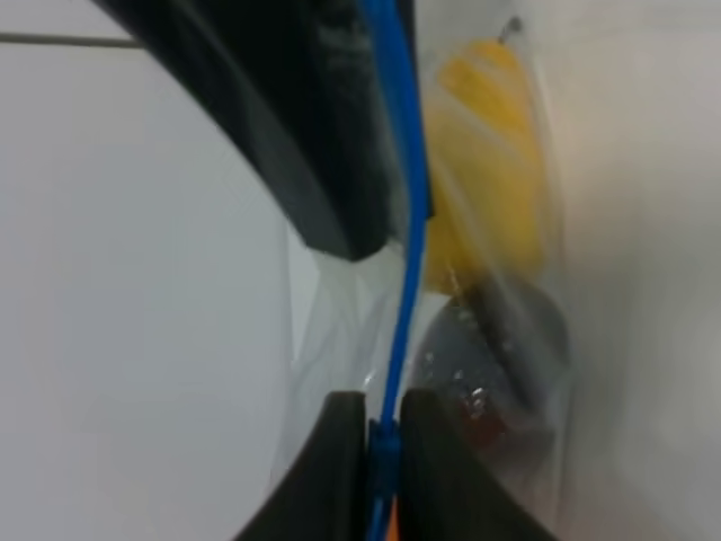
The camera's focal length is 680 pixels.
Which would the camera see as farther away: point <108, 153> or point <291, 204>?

Point <108, 153>

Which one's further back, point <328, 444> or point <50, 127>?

Point <50, 127>

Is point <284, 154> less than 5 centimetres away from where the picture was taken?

No

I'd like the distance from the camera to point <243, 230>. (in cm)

47.8 centimetres

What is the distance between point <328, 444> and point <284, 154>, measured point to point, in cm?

4.7 centimetres

